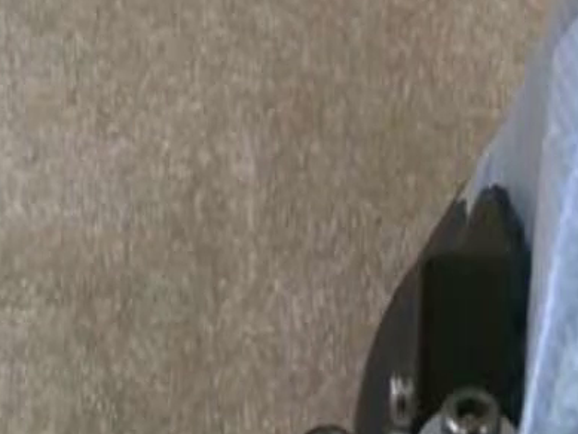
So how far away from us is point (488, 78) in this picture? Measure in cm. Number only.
43.9
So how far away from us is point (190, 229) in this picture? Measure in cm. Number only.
40.6
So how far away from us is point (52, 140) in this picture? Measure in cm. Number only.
42.6
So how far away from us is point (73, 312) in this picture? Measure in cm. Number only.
39.1
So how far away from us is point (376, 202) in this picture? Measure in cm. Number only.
40.9
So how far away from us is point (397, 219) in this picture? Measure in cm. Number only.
40.6
